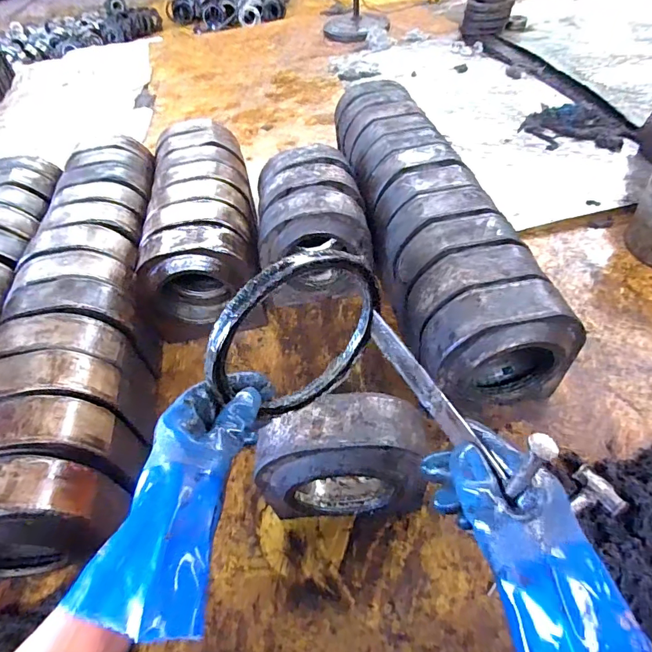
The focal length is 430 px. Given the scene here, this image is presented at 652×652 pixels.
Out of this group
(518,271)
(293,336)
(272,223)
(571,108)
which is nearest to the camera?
(518,271)

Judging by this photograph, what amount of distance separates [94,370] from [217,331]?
0.599 meters

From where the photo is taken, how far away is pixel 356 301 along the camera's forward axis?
121.1 cm

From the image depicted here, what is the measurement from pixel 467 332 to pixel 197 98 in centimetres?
203.2

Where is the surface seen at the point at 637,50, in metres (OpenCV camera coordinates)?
(1.478, -1.310, 2.030)

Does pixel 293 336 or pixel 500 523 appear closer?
pixel 500 523

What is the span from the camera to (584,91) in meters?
1.783

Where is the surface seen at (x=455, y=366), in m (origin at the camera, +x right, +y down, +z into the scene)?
(0.244, 0.076, 0.808)

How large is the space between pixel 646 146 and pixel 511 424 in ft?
3.799

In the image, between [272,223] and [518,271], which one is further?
[272,223]

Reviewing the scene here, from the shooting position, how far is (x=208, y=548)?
0.347m

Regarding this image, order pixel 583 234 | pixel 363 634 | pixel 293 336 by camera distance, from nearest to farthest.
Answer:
pixel 363 634 < pixel 293 336 < pixel 583 234

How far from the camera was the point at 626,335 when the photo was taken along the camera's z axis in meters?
1.073

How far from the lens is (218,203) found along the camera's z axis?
3.654 feet

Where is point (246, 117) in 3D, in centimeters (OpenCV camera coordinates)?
(-37.2, -98.1, 201.1)

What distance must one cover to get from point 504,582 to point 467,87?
2199 millimetres

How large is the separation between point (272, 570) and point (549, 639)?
62.9 cm

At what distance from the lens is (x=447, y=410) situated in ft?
1.289

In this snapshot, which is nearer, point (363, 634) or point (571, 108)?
point (363, 634)

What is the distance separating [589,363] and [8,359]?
49.02 inches

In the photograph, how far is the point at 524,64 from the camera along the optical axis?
2015mm

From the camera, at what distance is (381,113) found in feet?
4.097

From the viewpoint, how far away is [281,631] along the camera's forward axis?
731 mm
